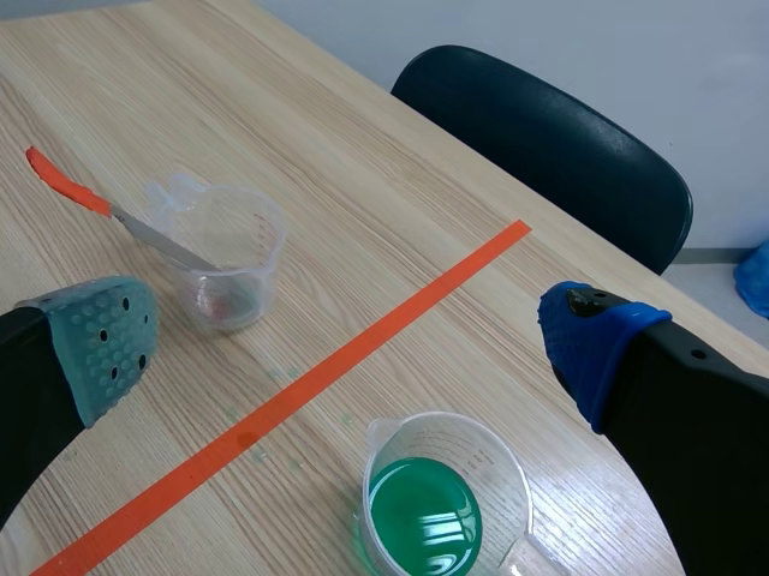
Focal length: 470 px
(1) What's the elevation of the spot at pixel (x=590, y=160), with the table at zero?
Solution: It's 0.043 m up.
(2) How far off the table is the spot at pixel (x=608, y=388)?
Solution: Its height is 0.265 m.
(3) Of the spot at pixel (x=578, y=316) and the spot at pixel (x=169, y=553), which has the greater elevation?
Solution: It's the spot at pixel (x=578, y=316).
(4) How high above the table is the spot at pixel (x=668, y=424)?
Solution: Its height is 0.275 m.
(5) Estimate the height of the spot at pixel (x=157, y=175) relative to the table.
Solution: Its height is 0.000 m.
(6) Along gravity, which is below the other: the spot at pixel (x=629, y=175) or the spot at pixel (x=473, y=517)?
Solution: It's the spot at pixel (x=473, y=517).
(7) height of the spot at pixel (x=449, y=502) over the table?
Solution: It's 0.024 m up.
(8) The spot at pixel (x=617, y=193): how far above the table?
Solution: It's 0.032 m up.
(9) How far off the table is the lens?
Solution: The camera is at 0.338 m.
